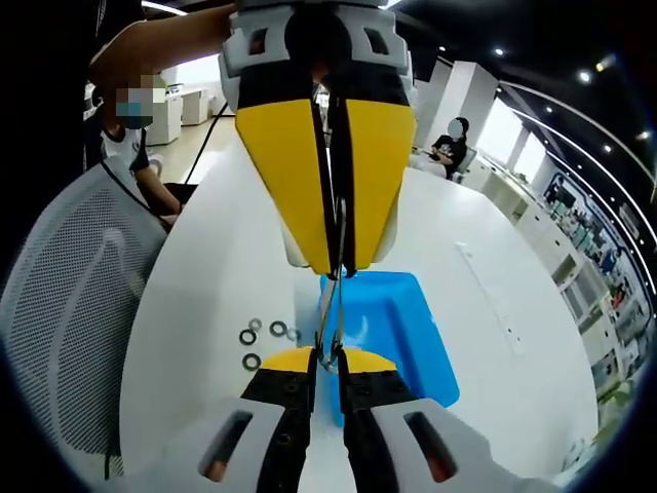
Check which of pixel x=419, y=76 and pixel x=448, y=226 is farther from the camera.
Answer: pixel x=419, y=76
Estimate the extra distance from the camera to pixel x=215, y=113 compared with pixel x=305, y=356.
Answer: approx. 318.9 cm
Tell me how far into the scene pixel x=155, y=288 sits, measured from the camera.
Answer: approx. 20.8 cm
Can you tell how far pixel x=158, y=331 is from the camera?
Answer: approx. 17.5 cm
